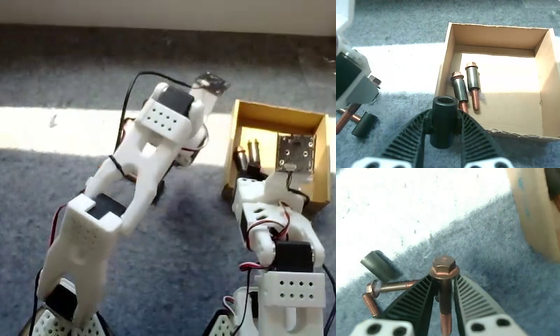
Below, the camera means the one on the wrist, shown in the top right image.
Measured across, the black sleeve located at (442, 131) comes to 18 mm.
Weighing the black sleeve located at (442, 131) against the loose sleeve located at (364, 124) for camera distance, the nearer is the black sleeve.
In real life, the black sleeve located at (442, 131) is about 39 mm long.
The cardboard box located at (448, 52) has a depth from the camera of 231 mm.
